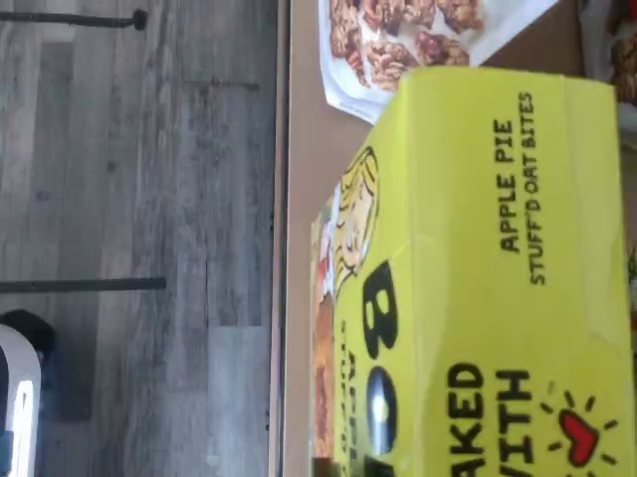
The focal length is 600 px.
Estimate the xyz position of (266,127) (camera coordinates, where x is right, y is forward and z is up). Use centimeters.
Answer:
(-10.6, 104.8, 21.3)

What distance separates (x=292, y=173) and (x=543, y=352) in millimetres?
181

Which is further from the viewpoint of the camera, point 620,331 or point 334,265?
point 334,265

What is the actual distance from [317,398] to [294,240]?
79 millimetres

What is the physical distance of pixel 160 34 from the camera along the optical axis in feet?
3.49

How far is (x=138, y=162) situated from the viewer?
1012 millimetres

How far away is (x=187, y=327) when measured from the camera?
0.97 metres

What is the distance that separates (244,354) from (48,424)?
309 millimetres

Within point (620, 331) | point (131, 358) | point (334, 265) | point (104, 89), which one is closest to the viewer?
point (620, 331)

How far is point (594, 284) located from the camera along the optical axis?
122 millimetres

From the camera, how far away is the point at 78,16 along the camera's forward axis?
1057 mm

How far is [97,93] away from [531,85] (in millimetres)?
1027

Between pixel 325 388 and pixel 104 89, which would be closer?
pixel 325 388

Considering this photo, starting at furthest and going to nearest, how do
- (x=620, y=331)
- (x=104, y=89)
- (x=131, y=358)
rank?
1. (x=104, y=89)
2. (x=131, y=358)
3. (x=620, y=331)

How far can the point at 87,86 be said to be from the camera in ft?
3.38

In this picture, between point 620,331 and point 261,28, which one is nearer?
point 620,331

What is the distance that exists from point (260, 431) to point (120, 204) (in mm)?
434

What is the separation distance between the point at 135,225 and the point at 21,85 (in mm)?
312

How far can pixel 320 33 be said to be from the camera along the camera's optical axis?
279 mm

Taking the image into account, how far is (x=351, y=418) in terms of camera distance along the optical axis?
15.7cm

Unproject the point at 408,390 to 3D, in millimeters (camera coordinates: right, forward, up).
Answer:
(16, 118, -28)

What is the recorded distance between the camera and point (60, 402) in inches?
36.39

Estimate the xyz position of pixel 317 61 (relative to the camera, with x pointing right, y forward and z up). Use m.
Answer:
(-0.005, 0.290, 0.091)
